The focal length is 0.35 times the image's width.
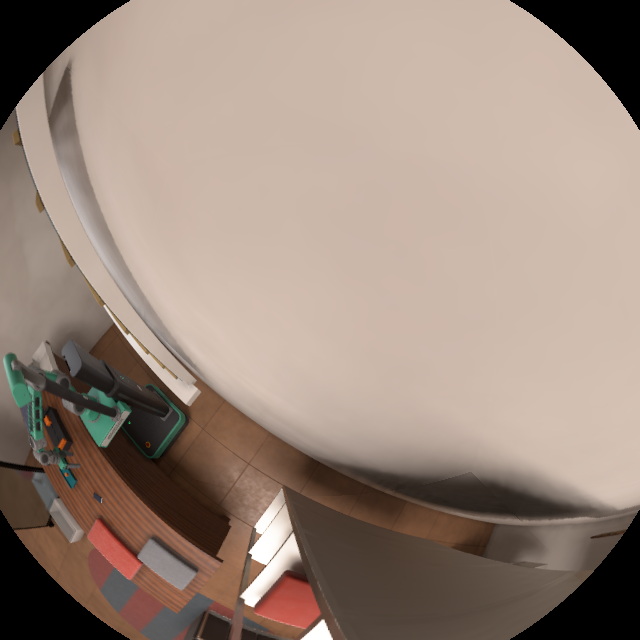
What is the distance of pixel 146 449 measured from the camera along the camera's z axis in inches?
46.65

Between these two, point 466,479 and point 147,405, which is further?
point 147,405

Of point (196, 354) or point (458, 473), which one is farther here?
point (196, 354)

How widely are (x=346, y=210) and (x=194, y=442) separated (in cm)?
213.6

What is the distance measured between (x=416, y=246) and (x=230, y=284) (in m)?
0.132

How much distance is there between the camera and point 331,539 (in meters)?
0.417

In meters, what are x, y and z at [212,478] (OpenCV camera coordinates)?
(-0.907, 1.337, 1.406)

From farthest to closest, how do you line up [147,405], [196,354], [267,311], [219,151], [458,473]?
[147,405] > [196,354] > [458,473] > [267,311] > [219,151]

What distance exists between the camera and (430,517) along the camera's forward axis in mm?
1461

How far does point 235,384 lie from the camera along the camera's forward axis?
0.543 m

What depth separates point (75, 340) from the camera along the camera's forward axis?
1.355 meters

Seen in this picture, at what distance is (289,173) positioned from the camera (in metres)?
0.070

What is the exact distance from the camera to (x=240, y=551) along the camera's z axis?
3.526 feet

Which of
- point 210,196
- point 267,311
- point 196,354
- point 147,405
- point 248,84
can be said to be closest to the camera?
point 248,84

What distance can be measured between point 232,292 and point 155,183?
0.109 metres

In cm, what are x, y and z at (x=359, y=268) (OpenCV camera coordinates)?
(1.6, -2.1, 8.7)

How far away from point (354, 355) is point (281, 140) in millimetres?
119

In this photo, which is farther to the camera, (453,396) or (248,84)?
(453,396)

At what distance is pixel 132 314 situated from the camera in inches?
17.81

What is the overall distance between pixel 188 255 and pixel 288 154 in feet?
0.455

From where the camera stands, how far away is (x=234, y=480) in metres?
1.447

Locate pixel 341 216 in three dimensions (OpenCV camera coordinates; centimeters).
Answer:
(0.8, -3.7, 7.4)

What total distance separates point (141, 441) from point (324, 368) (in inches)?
78.73
